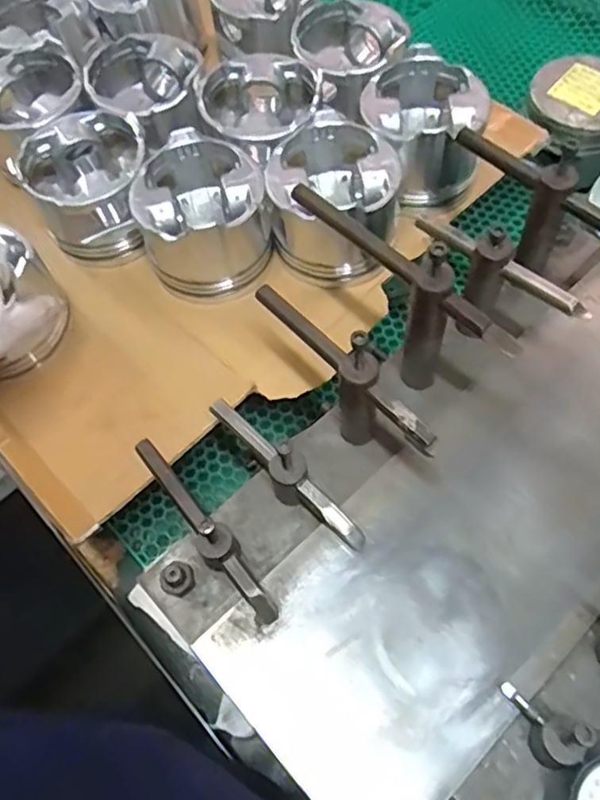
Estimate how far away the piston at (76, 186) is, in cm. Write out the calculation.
Endpoints: (85, 110), (86, 261)
Actual size ≈ 12.3 cm
Size in pixels = √((86 - 85)² + (261 - 110)²) = 151 px
Focal length ≈ 630 px
Distance = focal length · actual size / size in pixels = 630 · 12.3 / 151 = 51.3 cm
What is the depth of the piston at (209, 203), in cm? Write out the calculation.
Endpoints: (191, 127), (191, 297)
Actual size ≈ 13.2 cm
Size in pixels = 297 - 127 = 170 px
Distance = focal length · actual size / size in pixels = 630 · 13.2 / 170 = 48.9 cm
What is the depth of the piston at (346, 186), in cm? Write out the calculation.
Endpoints: (332, 113), (332, 286)
Actual size ≈ 13.5 cm
Size in pixels = 286 - 113 = 173 px
Distance = focal length · actual size / size in pixels = 630 · 13.5 / 173 = 49.2 cm
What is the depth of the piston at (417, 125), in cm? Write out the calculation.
Endpoints: (424, 44), (424, 207)
Actual size ≈ 13.4 cm
Size in pixels = 207 - 44 = 163 px
Distance = focal length · actual size / size in pixels = 630 · 13.4 / 163 = 51.8 cm
